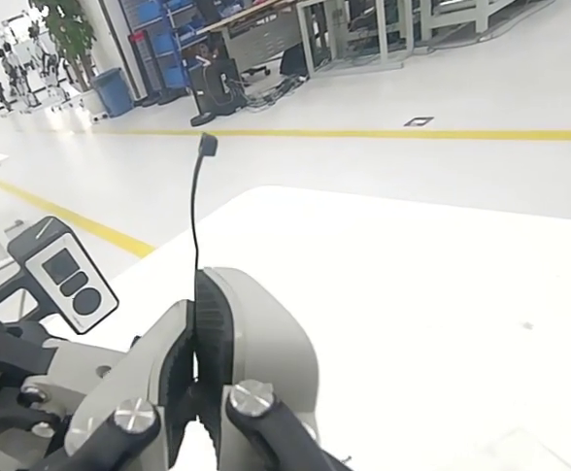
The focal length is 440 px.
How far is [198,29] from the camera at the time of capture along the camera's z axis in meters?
4.480

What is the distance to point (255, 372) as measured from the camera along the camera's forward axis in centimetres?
9.4

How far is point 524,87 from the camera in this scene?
2.851 metres

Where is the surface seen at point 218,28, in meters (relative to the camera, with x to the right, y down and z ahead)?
(-0.650, -1.789, 4.048)

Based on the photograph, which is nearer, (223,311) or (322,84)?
(223,311)

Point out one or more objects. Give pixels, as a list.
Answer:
- zip tie (195,220)

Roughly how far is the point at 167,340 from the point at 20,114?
6.813 m

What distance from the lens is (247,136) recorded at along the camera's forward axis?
3.489 metres

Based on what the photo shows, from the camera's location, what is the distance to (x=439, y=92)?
3160 millimetres

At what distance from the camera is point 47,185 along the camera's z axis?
147.09 inches

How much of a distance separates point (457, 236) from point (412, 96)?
112.11 inches

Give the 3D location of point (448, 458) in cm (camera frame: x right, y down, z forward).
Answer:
(11.4, 16.5, 32.6)

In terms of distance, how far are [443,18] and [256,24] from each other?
149.0 cm

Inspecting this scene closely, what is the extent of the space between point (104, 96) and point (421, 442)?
5.397 metres

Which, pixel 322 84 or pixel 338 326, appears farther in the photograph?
pixel 322 84

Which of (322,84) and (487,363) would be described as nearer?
(487,363)

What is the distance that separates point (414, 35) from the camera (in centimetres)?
417.1

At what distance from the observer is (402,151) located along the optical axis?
2551 mm
